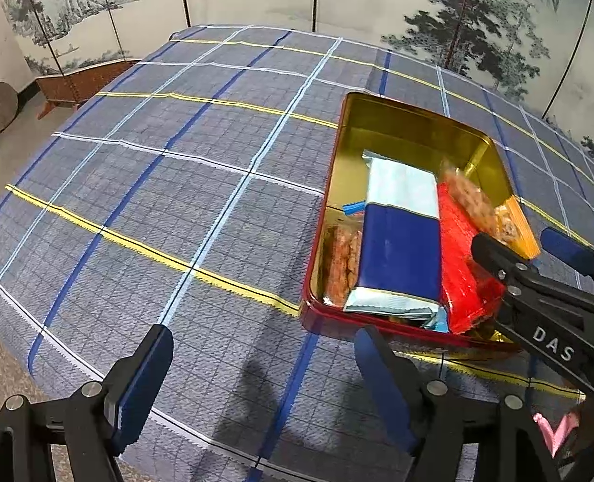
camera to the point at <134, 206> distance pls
24.5 centimeters.
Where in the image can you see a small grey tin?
This photo doesn't show any small grey tin.
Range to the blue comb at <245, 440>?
There isn't a blue comb in this view.
